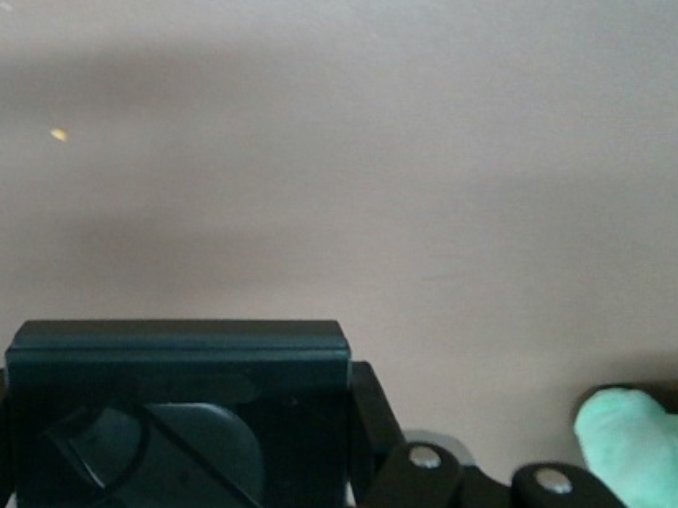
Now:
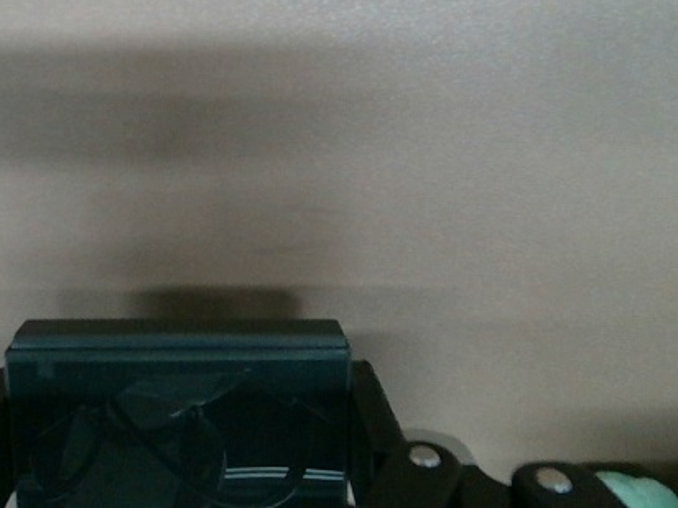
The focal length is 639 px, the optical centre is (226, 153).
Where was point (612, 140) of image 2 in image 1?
[610, 215]
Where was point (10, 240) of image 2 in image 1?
[295, 279]
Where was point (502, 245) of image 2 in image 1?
[555, 270]
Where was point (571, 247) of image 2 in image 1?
[591, 270]
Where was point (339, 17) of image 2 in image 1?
[470, 160]
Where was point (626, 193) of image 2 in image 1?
[618, 241]
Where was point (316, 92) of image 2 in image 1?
[458, 197]
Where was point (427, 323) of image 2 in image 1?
[516, 312]
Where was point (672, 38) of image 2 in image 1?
[638, 164]
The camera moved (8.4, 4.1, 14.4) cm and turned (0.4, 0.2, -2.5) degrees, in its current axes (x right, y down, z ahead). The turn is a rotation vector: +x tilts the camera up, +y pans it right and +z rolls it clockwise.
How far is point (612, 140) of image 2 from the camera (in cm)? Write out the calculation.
Same point in image 1: (610, 215)
Lens distortion: small
Corrected for the turn = (610, 215) rotated by (-0.4, -0.2, 2.5) degrees = (604, 236)
Shift in y = 236 - 140 = 96 px
Pixels from centre = 236 - 153 = 83 px
Depth = (focal length * move down - pixels from centre * move ahead) / shift = (639 * 4.1 - 83 * 14.4) / 96 = (2619.9 - 1195.2) / 96 = 1424.7 / 96 = 14.8 cm
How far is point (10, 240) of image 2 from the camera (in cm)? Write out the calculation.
Same point in image 1: (295, 279)
Lens distortion: small
Corrected for the turn = (295, 279) rotated by (-0.4, -0.2, 2.5) degrees = (287, 286)
Shift in x = 287 - 10 = 277 px
Pixels from centre = 287 - 226 = 61 px
Depth = (focal length * move right - pixels from centre * move ahead) / shift = (639 * 8.4 - 61 * 14.4) / 277 = (5367.6 - 878.4) / 277 = 4489.2 / 277 = 16.2 cm
